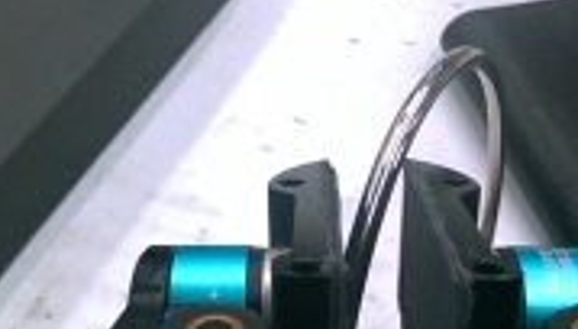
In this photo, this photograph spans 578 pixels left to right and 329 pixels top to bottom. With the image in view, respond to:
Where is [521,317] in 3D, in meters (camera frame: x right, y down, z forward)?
(0.027, 0.018, 0.080)

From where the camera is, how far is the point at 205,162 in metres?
0.21

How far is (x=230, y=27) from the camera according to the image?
25.2 cm

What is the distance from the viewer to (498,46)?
21.4 cm

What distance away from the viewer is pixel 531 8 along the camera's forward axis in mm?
225

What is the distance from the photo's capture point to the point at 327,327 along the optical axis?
0.08 meters

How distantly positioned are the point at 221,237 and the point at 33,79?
0.09m

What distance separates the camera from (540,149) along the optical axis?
0.19 meters

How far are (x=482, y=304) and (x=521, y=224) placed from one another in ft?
0.40

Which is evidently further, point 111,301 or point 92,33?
point 92,33

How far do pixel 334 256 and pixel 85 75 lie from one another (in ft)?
0.43

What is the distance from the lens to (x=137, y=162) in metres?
0.21

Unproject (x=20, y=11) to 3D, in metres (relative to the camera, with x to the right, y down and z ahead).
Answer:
(-0.097, -0.055, 0.261)

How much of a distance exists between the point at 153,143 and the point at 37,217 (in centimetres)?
4.2

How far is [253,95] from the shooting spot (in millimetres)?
230

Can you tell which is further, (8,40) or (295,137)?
(8,40)
